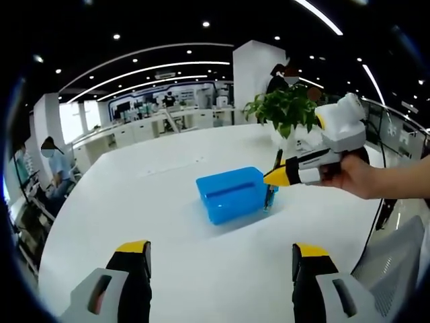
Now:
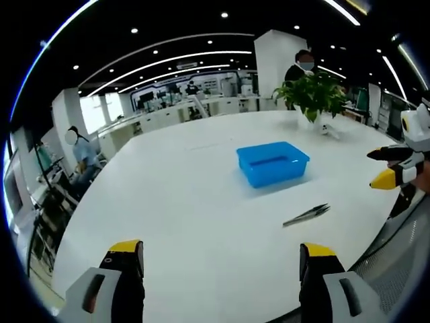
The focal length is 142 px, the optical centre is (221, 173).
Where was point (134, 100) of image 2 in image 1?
[111, 109]
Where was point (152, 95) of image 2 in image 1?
[129, 105]
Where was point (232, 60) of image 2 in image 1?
[209, 70]
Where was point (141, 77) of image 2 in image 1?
[120, 86]
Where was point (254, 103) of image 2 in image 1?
[229, 115]
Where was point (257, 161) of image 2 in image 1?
[221, 190]
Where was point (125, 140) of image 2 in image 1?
[100, 153]
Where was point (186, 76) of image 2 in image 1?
[164, 86]
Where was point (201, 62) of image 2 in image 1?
[179, 73]
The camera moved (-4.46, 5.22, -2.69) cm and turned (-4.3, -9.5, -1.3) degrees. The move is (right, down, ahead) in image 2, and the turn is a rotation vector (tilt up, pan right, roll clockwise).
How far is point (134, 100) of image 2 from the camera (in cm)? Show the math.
In image 1: (111, 109)
Lens distortion: too large to triangulate
Depth ~ 441.2 cm
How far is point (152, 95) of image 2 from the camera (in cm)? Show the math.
In image 1: (129, 105)
Lens distortion: too large to triangulate
Depth ~ 419.6 cm
